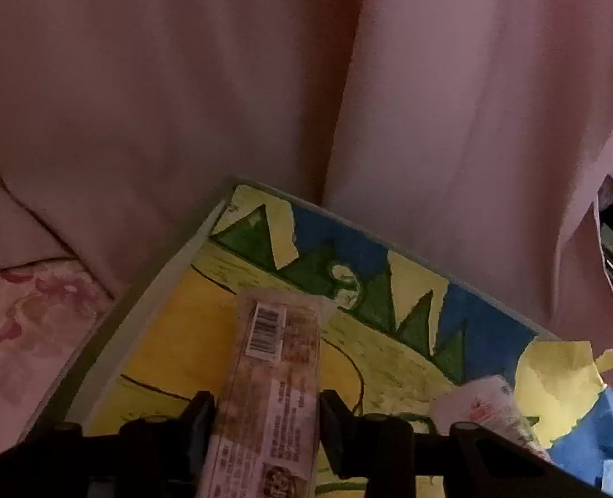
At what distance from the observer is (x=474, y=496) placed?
0.198 feet

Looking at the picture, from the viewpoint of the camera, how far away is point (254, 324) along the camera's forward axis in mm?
173

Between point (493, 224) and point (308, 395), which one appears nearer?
point (308, 395)

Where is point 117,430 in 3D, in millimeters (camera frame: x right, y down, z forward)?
(-74, 71, 140)

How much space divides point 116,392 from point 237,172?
185 mm

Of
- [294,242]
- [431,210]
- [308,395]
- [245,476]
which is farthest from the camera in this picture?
[431,210]

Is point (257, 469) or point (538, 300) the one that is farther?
point (538, 300)

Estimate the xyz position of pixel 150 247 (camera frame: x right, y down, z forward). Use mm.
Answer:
(-93, -3, 237)

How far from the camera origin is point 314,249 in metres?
0.29

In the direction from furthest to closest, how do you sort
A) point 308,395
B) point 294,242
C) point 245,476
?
point 294,242 > point 308,395 > point 245,476

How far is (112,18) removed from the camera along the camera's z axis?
0.19 meters

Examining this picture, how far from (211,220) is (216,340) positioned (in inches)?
3.45

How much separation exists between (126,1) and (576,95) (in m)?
0.33

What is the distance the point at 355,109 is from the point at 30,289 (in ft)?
0.72

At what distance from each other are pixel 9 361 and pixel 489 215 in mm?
359

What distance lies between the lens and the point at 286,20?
238 millimetres

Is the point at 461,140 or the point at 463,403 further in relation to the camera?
the point at 461,140

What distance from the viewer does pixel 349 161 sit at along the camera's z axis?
291 millimetres

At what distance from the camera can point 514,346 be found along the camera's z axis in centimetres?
31.0

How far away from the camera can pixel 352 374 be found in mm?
224

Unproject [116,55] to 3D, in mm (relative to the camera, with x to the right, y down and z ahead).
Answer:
(-105, -116, 202)

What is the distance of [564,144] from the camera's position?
0.30 m

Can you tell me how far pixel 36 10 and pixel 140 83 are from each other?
0.273ft
